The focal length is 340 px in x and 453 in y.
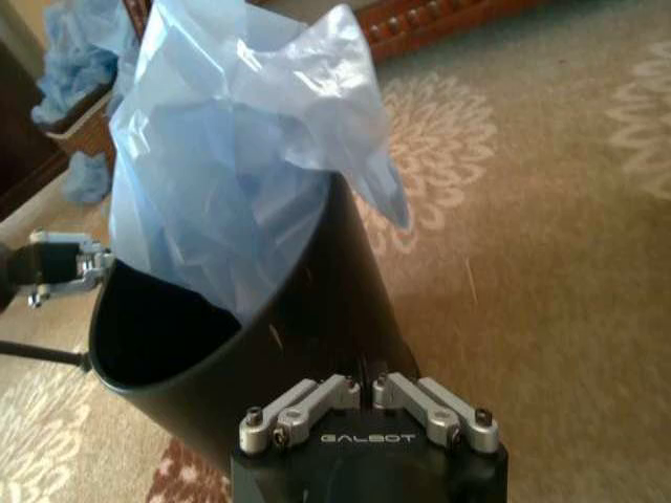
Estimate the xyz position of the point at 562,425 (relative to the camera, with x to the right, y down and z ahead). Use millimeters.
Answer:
(220, 124, 336)

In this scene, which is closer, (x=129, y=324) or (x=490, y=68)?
(x=129, y=324)

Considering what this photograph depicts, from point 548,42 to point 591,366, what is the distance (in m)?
0.53

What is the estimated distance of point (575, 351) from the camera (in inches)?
14.38

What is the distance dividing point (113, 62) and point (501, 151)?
1.42 m

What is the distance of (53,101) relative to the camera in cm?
132.8

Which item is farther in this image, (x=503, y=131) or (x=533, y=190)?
(x=503, y=131)

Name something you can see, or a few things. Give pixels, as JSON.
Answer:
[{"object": "bag", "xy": [232, 157]}]

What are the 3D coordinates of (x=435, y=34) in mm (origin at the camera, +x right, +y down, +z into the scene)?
(193, -336, 680)

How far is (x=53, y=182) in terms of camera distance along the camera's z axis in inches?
65.69

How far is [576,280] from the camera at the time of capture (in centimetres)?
40.4

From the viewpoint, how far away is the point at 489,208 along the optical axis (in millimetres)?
515

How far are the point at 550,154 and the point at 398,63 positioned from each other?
46.8 cm

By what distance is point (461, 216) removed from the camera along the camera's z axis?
1.728ft

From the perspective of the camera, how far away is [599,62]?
1.911ft

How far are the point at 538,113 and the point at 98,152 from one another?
4.796 ft

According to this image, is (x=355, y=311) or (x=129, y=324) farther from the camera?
(x=129, y=324)

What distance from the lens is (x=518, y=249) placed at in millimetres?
457
